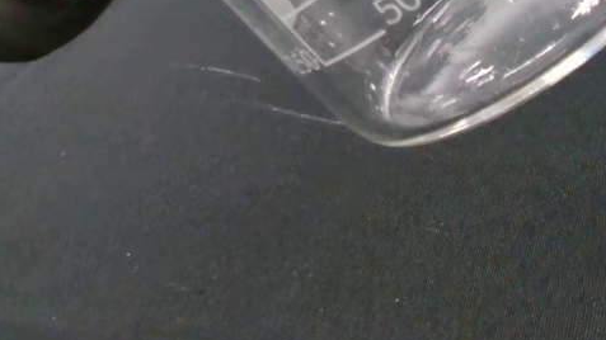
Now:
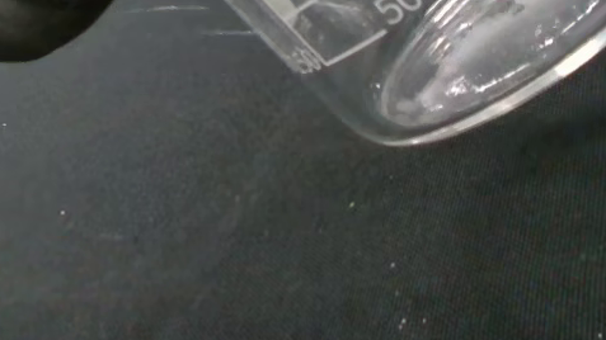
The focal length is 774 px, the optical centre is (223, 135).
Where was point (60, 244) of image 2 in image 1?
[128, 284]
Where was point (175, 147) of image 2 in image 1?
[235, 213]
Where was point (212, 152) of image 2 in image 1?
[270, 225]
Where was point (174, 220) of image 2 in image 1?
[237, 282]
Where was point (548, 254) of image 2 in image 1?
out of view
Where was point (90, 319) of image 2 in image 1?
out of view
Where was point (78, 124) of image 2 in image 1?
[137, 170]
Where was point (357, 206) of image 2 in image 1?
[402, 301]
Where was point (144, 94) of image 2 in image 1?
[201, 153]
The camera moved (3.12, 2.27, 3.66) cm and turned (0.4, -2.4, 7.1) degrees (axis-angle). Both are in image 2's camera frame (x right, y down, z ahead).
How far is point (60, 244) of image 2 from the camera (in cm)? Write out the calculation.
In image 1: (128, 284)
Lens distortion: small
With the camera's turn undone = (128, 284) rotated by (-0.4, 2.4, -7.1) degrees = (180, 298)
Parallax in x = 180 - 60 = 120 px
Pixels from centre = 180 - 223 = -43 px
Depth = (focal length × move right - pixels from centre × move ahead) / parallax = (774 × 3.12 - (-43) × 3.66) / 120 = (2414.88 - (-157.38)) / 120 = 2572.26 / 120 = 21.4 cm
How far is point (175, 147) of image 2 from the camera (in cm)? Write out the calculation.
In image 1: (235, 213)
Lens distortion: small
With the camera's turn undone = (235, 213) rotated by (-0.4, 2.4, -7.1) degrees = (277, 214)
Parallax in x = 277 - 175 = 102 px
Pixels from centre = 277 - 223 = 54 px
Depth = (focal length × move right - pixels from centre × move ahead) / parallax = (774 × 3.12 - 54 × 3.66) / 102 = (2414.88 - 197.64) / 102 = 2217.24 / 102 = 21.7 cm
